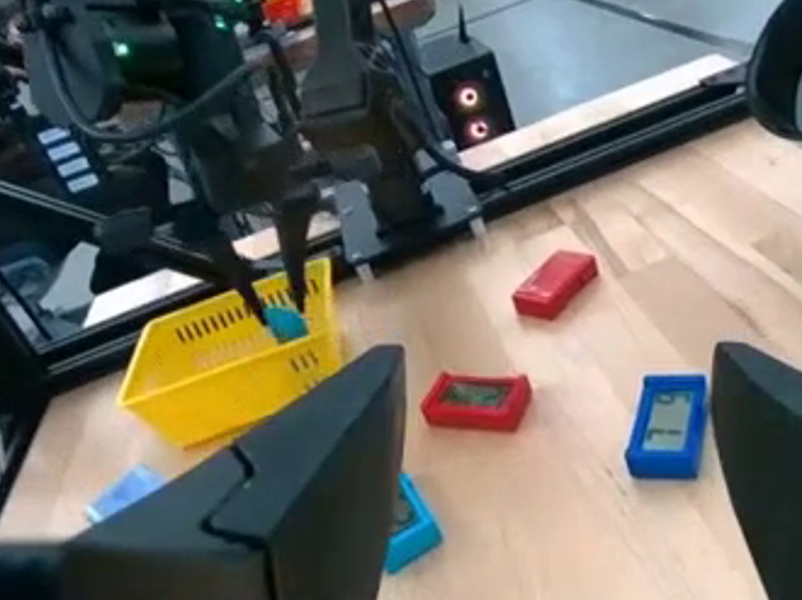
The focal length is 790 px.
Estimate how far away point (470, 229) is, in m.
0.709
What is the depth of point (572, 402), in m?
0.475
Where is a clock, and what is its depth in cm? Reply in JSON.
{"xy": [671, 409], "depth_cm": 42.5}
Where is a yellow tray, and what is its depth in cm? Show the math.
Position in the image: (217, 375)
Opposite edges: (120, 404), (333, 323)
Apparent span = sqrt((333 - 120)^2 + (404 - 323)^2) = 228 px
Actual span ≈ 15.7 cm
Distance = focal length * actual span / apparent span = 790 * 15.7 / 228 = 54.4 cm
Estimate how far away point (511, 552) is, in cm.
39.2
